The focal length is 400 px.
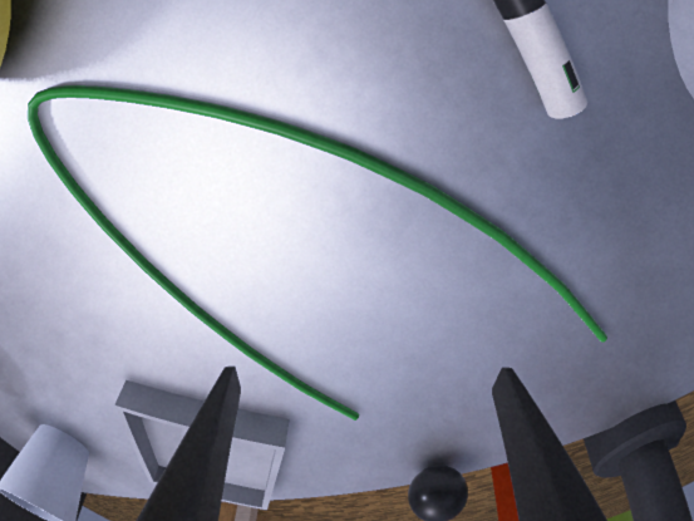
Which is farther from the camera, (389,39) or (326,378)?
(326,378)

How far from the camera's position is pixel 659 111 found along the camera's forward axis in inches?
4.28

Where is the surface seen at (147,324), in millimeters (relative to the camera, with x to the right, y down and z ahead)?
(-101, 32, 182)

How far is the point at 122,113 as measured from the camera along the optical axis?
0.387 feet

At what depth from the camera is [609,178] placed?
0.127 metres

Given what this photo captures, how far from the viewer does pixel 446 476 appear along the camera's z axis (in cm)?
24.0

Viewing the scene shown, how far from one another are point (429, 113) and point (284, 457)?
0.248m

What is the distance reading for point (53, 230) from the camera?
14.8 centimetres

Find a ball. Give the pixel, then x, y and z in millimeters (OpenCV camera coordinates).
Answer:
(438, 494), at (63, 156, 231)

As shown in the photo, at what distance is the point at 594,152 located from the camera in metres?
0.122

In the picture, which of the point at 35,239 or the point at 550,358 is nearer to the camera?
the point at 35,239

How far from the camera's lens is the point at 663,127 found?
11.2 cm

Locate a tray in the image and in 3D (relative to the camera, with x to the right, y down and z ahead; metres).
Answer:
[180,413], at (-0.098, 0.091, 0.209)

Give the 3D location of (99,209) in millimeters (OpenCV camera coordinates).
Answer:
(-102, -22, 142)

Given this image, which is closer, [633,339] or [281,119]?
[281,119]

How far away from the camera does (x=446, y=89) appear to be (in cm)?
11.3

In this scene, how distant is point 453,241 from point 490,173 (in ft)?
0.099

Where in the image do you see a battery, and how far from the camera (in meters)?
[535,37], 0.089 meters

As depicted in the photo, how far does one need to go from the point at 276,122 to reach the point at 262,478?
28.0 cm

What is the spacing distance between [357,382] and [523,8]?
0.180m
